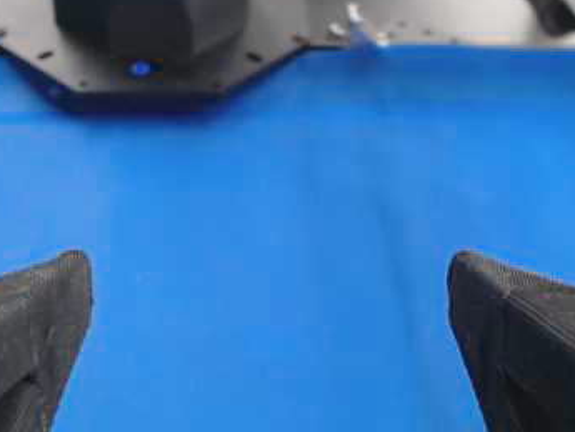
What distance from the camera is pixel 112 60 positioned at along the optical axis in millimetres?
648

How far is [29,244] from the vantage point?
21.82 inches

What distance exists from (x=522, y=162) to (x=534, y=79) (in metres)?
0.08

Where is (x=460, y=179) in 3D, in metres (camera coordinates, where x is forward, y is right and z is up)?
(0.623, 0.101, 0.021)

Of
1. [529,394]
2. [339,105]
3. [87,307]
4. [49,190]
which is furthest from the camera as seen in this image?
[339,105]

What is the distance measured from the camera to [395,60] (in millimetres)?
682

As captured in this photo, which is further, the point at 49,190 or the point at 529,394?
the point at 49,190

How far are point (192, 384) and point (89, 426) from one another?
2.05 inches

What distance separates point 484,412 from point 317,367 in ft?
1.18

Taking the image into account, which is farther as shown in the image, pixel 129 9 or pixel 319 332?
pixel 129 9

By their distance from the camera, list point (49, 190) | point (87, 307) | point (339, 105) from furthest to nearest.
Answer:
point (339, 105), point (49, 190), point (87, 307)

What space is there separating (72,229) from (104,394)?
0.379ft

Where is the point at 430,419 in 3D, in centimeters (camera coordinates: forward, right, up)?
(48.8, 6.6, -9.3)

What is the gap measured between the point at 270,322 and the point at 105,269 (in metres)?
0.09

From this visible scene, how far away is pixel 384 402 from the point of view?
1.617 feet

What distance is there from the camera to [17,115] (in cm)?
63.6

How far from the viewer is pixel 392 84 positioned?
0.68 m

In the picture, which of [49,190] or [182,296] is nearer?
[182,296]

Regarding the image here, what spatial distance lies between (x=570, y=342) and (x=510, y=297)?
0.02 metres

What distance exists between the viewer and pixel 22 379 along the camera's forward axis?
14.0cm

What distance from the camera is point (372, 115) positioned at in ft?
2.18

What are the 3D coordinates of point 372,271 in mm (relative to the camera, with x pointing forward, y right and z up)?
(560, 45, -29)

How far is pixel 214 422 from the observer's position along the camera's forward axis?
1.563 ft
